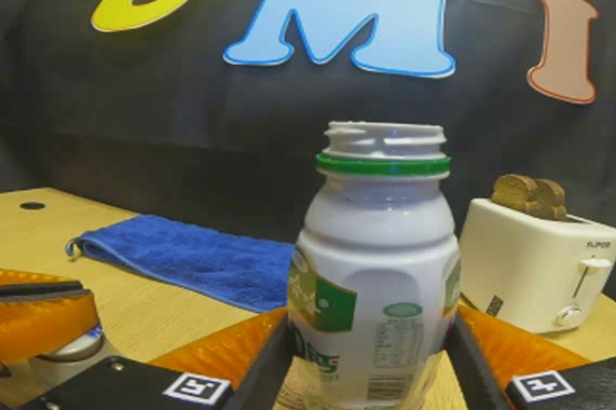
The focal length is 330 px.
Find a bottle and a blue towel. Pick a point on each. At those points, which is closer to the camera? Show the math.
Bottle: pixel (377, 255), depth ~ 9.7 cm
Blue towel: pixel (214, 262), depth ~ 33.7 cm
Depths: 9.7 < 33.7
Answer: bottle
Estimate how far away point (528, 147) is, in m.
0.426
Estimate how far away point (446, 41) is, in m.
0.401
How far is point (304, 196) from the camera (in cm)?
47.7
